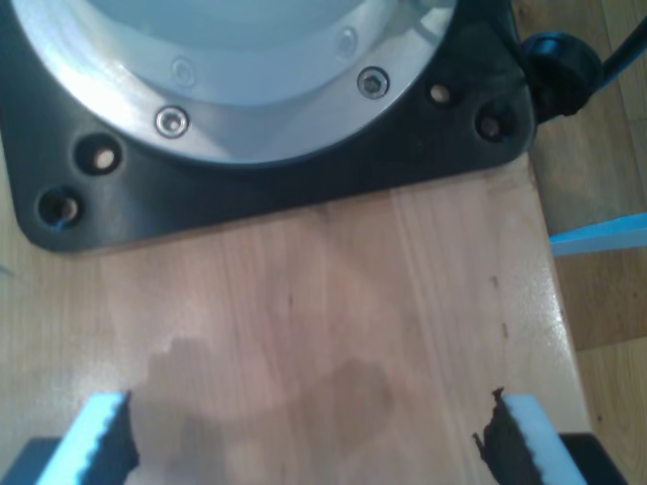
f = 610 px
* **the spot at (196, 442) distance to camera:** 6.8 in
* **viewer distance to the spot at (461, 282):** 7.1 in
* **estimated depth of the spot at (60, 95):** 6.5 in
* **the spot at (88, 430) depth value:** 4.4 in
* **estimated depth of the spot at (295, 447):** 6.9 in
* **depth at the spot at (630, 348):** 38.7 in
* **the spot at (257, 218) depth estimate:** 6.9 in
